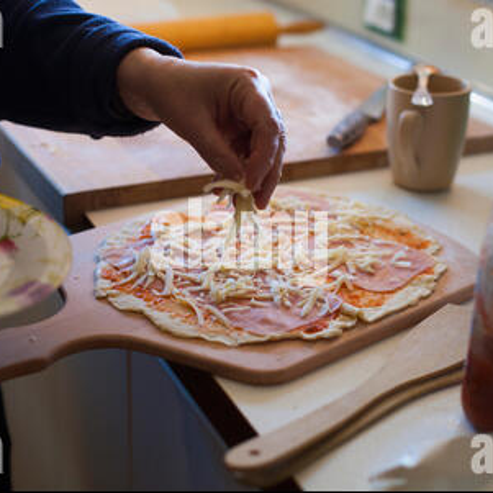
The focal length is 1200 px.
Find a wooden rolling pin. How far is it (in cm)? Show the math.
Position in the image: (225, 30)
Opposite edges: (136, 28), (321, 27)
Size in the image = sqrt((321 - 136)^2 + (28 - 27)^2) = 185 px
True size ≈ 23.3 cm
Depth = focal length * true size / size in the image = 1200 * 23.3 / 185 = 151.1 cm
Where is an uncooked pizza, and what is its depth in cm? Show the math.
Position in the image: (267, 267)
Opposite edges: (97, 271), (444, 264)
Size in the image = sqrt((444 - 97)^2 + (271 - 264)^2) = 347 px
True size ≈ 28.7 cm
Depth = focal length * true size / size in the image = 1200 * 28.7 / 347 = 99.3 cm
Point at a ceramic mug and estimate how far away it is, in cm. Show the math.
Position in the image: (426, 131)
Opposite edges: (420, 190), (434, 74)
Size in the image = sqrt((434 - 420)^2 + (190 - 74)^2) = 117 px
True size ≈ 11.0 cm
Depth = focal length * true size / size in the image = 1200 * 11.0 / 117 = 112.8 cm
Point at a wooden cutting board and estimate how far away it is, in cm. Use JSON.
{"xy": [184, 169], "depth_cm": 115.2}
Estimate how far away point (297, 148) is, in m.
1.20
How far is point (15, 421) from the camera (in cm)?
141.4
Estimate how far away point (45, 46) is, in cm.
99.3
